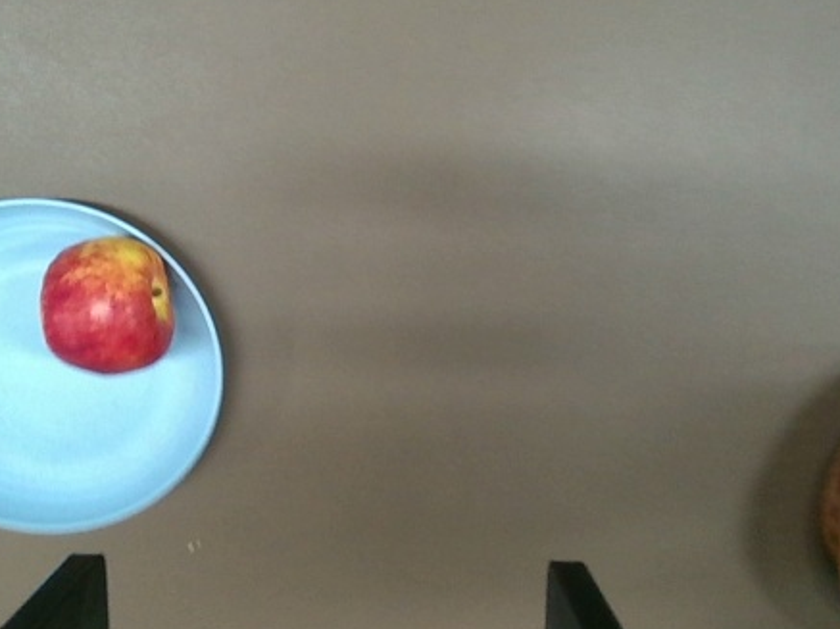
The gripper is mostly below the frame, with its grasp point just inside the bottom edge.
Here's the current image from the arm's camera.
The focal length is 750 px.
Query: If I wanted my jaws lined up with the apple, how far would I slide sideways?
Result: Left: 4.8in.
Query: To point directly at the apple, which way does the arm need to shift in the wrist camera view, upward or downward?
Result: Up.
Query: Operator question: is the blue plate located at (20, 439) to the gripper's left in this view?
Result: Yes.
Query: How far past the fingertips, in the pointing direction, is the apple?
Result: 8.2in.
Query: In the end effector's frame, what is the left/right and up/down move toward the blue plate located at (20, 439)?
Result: Left: 8.1in, down: 1.3in.
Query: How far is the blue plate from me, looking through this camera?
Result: 17.7in.
